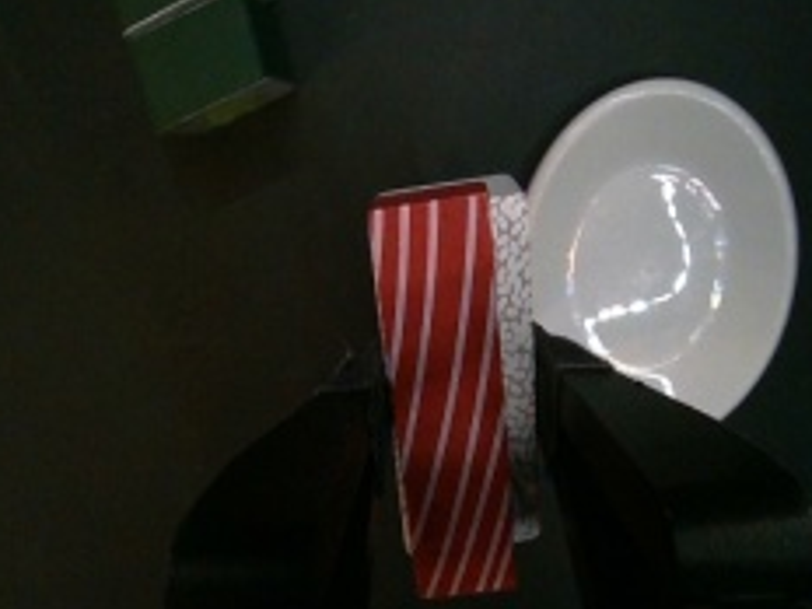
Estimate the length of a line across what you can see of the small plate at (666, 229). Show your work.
Physical span ~ 12.2 cm
Opposite edges: (540, 167), (793, 294)
Span in pixels = sqrt((793 - 540)**2 + (294 - 167)**2) = 283 px
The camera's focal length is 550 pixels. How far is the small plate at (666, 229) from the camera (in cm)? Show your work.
Depth = focal length * physical span / span in pixels = 550 * 12.2 / 283 = 23.7 cm
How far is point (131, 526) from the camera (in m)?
0.268
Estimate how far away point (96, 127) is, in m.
0.248
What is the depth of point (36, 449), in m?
0.263
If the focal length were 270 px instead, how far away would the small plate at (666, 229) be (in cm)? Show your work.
Depth = focal length * physical span / span in pixels = 270 * 12.2 / 283 = 11.6 cm
